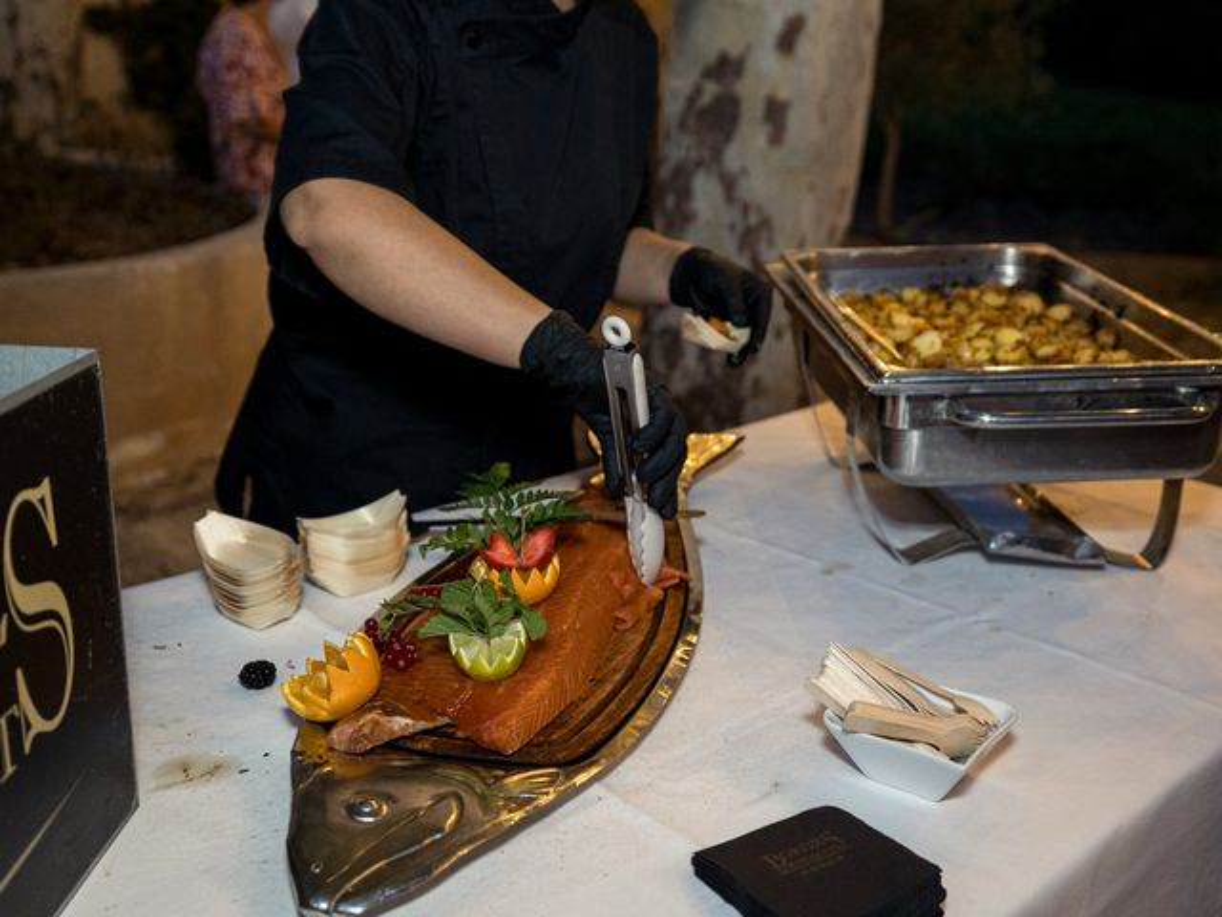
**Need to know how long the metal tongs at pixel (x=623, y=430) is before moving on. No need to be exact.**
around 0.2 m

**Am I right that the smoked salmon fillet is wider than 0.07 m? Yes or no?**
yes

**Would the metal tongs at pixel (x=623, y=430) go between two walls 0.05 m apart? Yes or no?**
yes

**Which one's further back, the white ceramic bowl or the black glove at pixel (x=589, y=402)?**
the black glove

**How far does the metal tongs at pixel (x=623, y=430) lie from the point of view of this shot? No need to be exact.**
around 1.8 m

